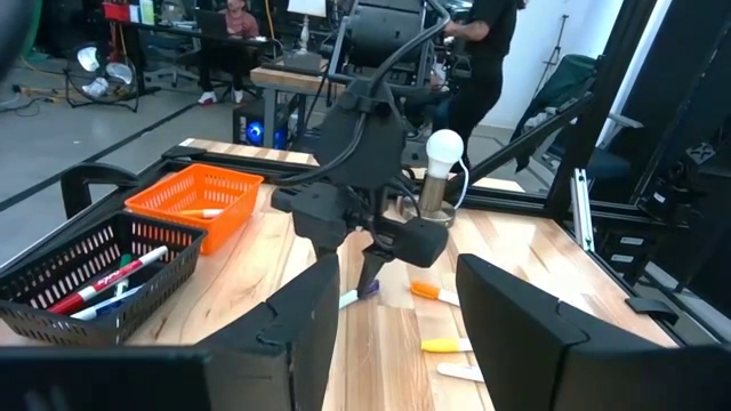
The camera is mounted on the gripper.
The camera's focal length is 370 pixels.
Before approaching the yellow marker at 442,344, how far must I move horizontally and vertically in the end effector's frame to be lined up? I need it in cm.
Right: 6.5 cm and down: 20.2 cm.
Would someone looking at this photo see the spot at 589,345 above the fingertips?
No.
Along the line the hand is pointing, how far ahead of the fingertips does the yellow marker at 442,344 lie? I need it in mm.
210 mm.
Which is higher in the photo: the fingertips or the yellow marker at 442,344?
The fingertips.
